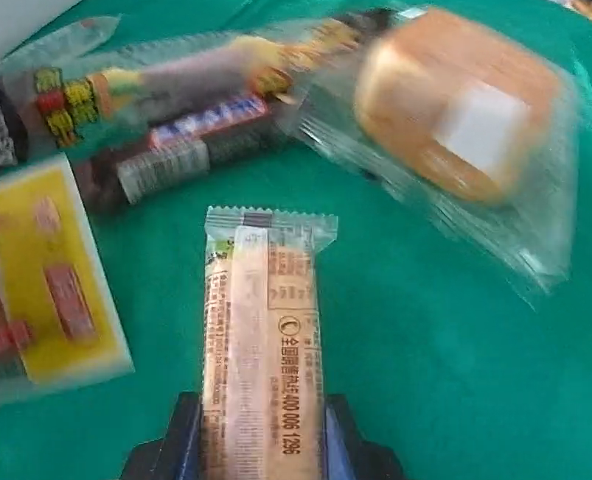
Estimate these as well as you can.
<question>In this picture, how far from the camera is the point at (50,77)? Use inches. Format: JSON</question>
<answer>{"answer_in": 5.9}</answer>
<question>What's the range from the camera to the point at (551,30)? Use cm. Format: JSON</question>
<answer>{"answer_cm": 31.0}</answer>
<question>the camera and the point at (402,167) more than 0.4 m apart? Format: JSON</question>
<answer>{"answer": false}</answer>
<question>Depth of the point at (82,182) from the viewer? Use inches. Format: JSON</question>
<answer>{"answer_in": 6.2}</answer>
